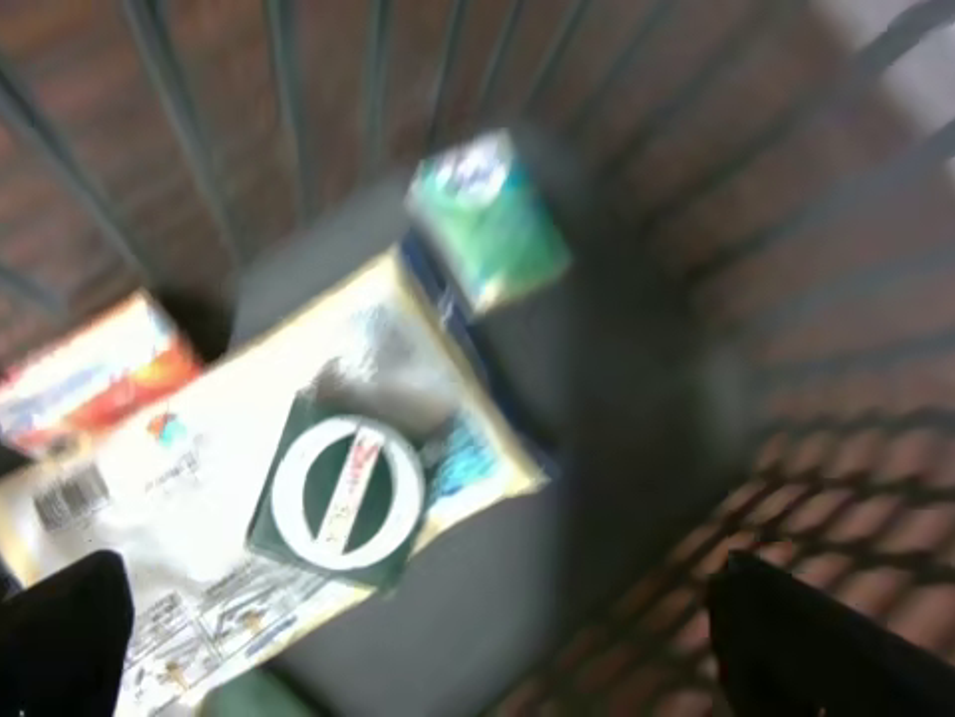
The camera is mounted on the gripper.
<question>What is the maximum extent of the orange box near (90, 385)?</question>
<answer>0.07 m</answer>
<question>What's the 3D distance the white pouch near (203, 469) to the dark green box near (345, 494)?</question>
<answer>0.06 m</answer>
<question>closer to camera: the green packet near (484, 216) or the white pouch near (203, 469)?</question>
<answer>the white pouch</answer>
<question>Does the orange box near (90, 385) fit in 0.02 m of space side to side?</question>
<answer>no</answer>
